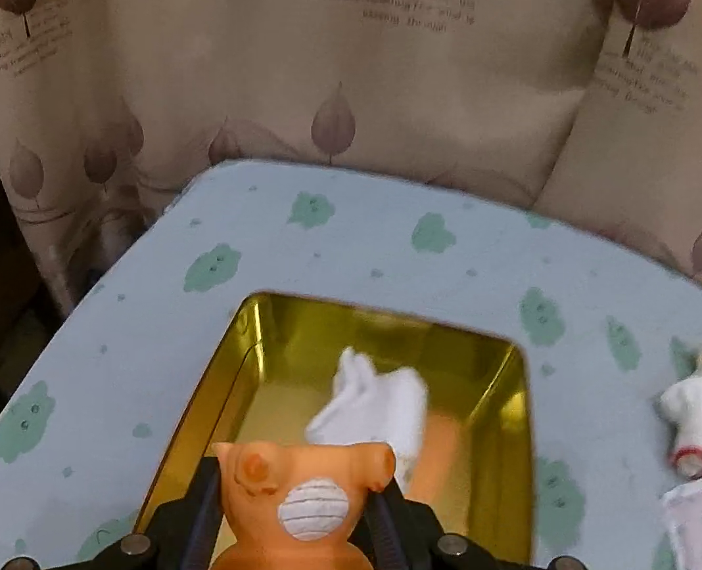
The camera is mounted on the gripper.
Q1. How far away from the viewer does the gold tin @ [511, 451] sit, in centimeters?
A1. about 20.0 cm

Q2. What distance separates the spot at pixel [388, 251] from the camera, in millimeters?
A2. about 367 mm

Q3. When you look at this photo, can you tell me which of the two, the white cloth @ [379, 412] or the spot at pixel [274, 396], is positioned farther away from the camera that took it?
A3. the spot at pixel [274, 396]

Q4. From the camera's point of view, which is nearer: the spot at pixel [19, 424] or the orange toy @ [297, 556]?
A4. the orange toy @ [297, 556]

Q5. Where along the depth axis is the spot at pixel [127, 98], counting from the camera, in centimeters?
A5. about 40.1 cm

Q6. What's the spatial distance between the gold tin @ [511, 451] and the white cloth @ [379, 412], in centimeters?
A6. about 8.0 cm

